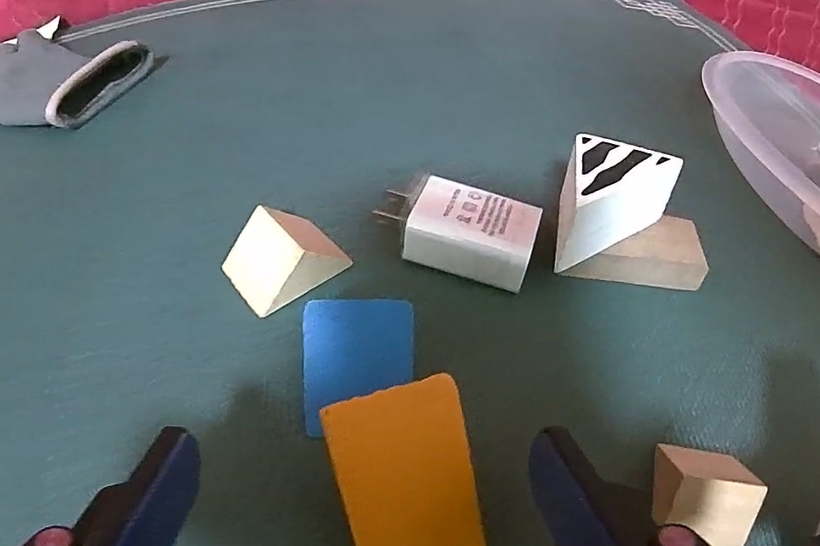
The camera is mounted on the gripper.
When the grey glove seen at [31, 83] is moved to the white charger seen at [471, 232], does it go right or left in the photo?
right
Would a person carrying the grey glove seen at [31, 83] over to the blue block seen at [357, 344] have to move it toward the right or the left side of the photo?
right
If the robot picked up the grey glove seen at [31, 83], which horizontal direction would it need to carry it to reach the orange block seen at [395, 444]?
right
